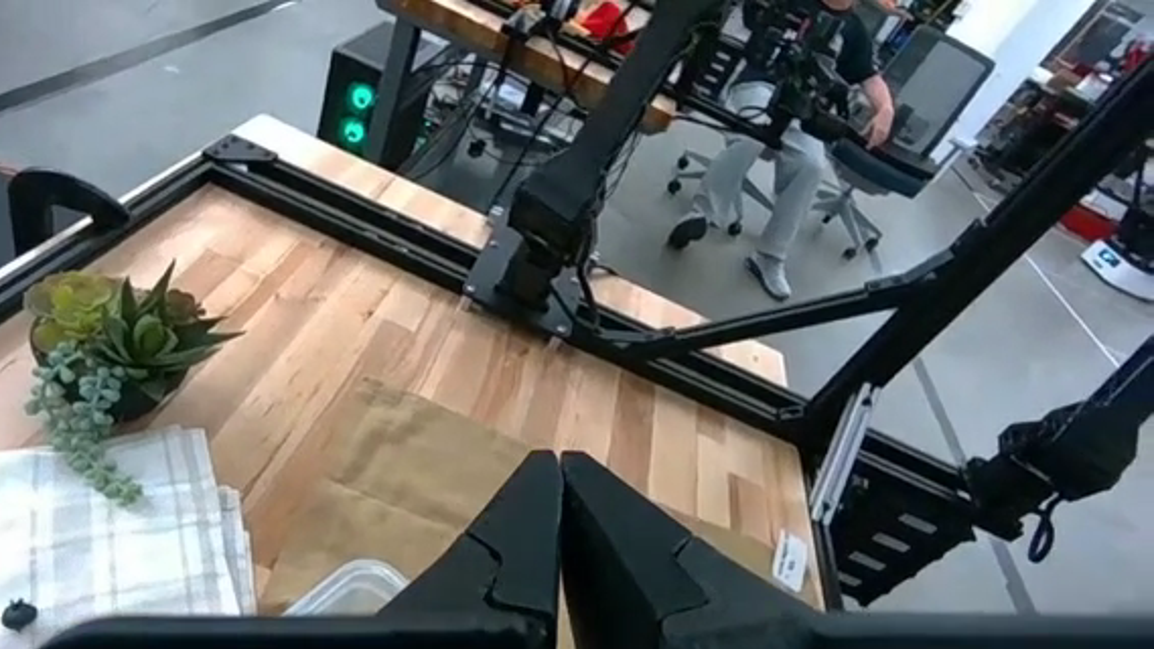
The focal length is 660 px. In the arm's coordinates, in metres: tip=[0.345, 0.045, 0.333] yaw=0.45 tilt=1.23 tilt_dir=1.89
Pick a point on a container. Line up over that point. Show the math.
Container: at (357, 589)
Going straight down, the gripper lands: below the picture
Gap right in the picture ≈ -0.004 m
Gap up in the picture ≈ 0.139 m
Picture right, in the arm's axes = (cos(yaw), sin(yaw)) = (cos(0.45), sin(0.45)) = (0.900, 0.435)
Picture up, in the arm's axes = (-sin(yaw), cos(yaw)) = (-0.435, 0.900)
Move = gap right × picture right + gap up × picture up = -0.004 × (0.900, 0.435) + 0.139 × (-0.435, 0.900) = (-0.064, 0.123) m
Target = tip + move = (0.345, 0.045) + (-0.064, 0.123) = (0.281, 0.168) m
Distance to move = √((-0.064)² + 0.123²) = 0.139 m
Lined up already (within 0.02 m)? 0.139 ≥ 0.02, so no
